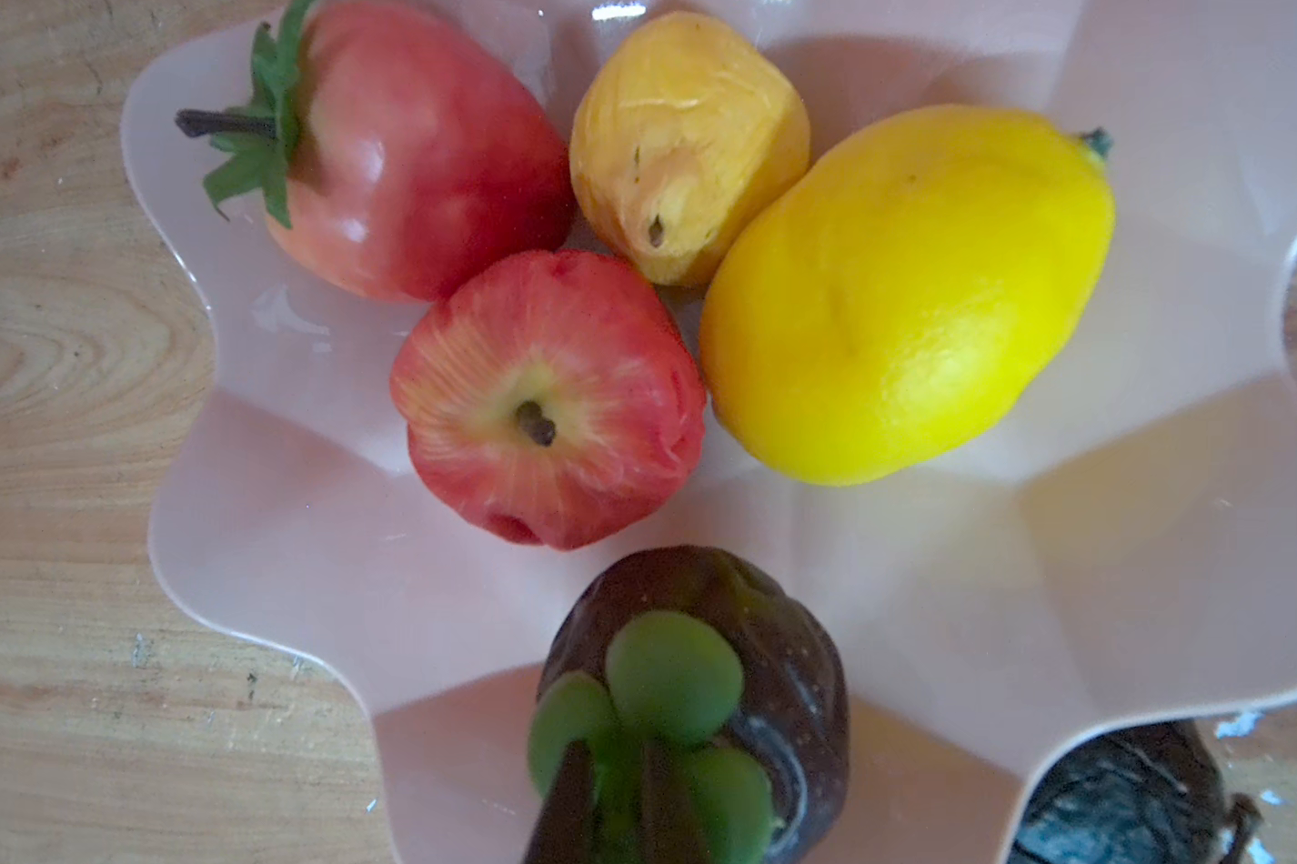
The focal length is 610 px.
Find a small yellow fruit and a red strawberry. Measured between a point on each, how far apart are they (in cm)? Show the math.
Small yellow fruit: at (686, 144), depth ≈ 12.7 cm
Red strawberry: at (424, 152), depth ≈ 12.1 cm
Offset in the image plane ≈ 5.3 cm
Depth offset = 12.7 - 12.1 = 0.6 cm
Straight-line distance = sqrt(offset in the image plane^2 + depth offset^2) = sqrt(5.3^2 + 0.6^2) = 5.3 cm
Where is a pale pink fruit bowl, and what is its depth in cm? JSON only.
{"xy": [1236, 183], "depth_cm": 11.6}
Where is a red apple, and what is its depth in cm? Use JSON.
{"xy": [546, 396], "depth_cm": 11.9}
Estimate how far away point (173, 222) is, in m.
0.14
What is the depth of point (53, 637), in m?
0.24
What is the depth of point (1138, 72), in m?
0.12
